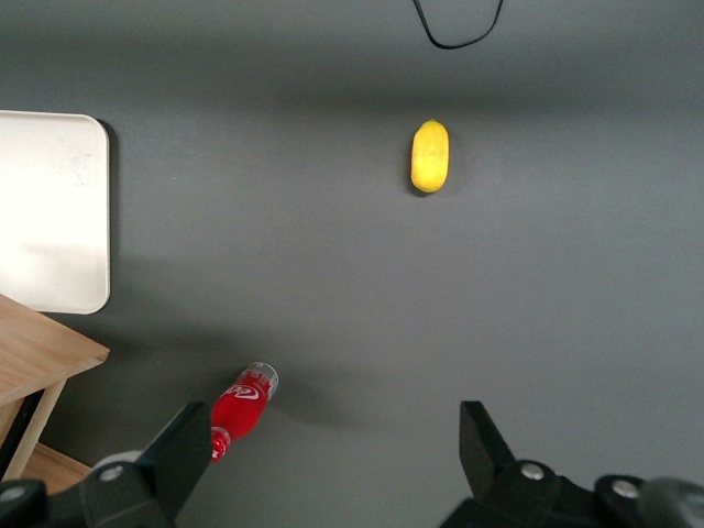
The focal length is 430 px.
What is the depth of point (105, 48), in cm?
55.7
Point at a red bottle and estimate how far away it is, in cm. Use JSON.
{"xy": [238, 409], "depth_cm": 47.1}
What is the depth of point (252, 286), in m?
0.587
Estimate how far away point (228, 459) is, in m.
0.613
